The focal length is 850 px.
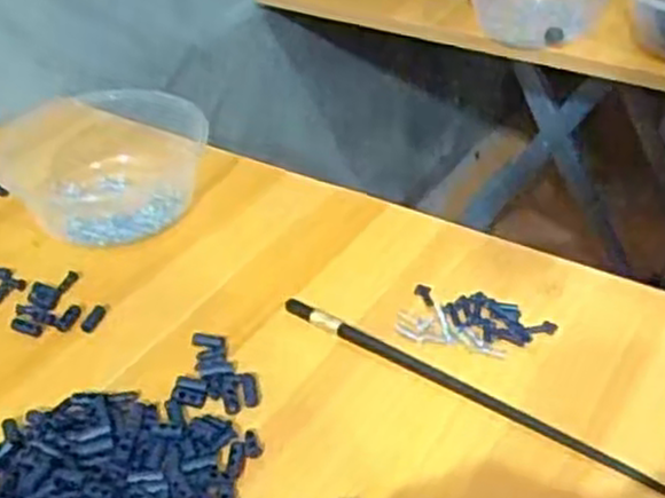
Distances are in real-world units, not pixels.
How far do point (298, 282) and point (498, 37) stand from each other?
1.193 ft

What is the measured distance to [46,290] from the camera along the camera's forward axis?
52.2cm

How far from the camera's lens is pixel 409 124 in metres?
1.118

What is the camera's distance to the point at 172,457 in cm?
41.8

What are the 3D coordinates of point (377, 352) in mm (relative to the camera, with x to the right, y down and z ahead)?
(25, 58, 475)

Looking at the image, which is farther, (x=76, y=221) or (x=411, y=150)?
(x=411, y=150)

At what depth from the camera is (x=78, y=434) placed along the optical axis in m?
0.424

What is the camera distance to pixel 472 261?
527 mm

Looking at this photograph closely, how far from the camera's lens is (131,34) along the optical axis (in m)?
0.787

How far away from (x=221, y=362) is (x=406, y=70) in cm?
68.0

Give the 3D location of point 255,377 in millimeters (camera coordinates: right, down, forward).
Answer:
(-42, 70, 462)

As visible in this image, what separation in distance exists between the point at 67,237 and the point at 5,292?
56 mm

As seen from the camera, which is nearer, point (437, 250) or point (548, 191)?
point (437, 250)

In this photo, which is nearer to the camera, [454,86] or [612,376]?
[612,376]

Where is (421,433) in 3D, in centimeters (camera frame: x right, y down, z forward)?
(4.5, 9.4, 43.2)

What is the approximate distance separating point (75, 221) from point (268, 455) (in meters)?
0.226

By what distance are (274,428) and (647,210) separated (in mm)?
790

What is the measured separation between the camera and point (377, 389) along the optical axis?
0.457 meters

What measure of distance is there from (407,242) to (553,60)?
291mm

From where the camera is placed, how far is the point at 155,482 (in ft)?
1.330

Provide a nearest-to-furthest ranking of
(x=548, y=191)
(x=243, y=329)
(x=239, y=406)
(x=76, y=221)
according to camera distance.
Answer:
1. (x=239, y=406)
2. (x=243, y=329)
3. (x=76, y=221)
4. (x=548, y=191)

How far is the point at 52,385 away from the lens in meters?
0.466

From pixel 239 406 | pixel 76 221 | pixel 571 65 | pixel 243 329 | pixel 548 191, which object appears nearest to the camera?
pixel 239 406
